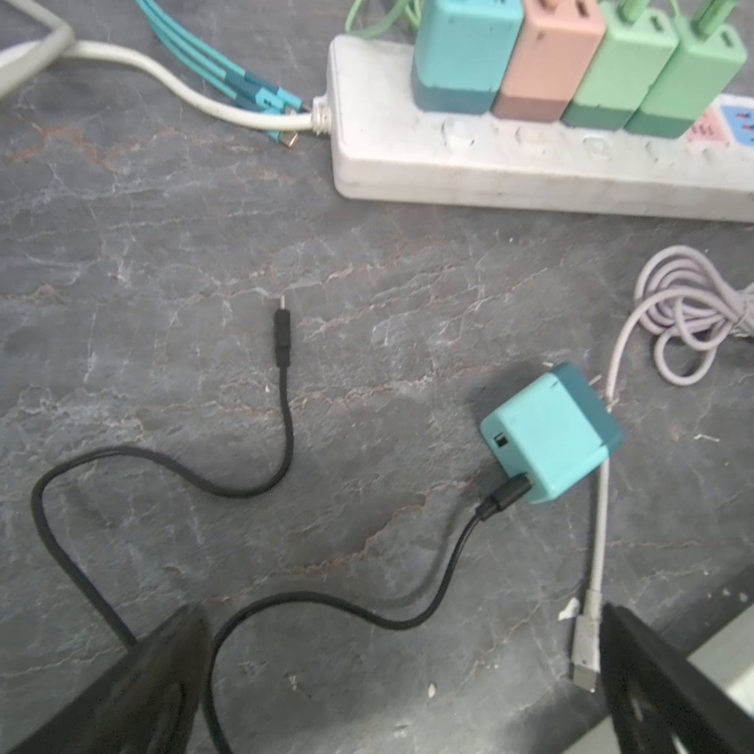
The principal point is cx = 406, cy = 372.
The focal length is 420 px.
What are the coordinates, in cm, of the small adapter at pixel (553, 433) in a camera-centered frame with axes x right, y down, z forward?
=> (6.1, 1.9, 17.2)
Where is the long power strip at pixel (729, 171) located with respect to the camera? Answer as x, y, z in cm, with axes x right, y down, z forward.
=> (19.6, -11.9, 25.4)
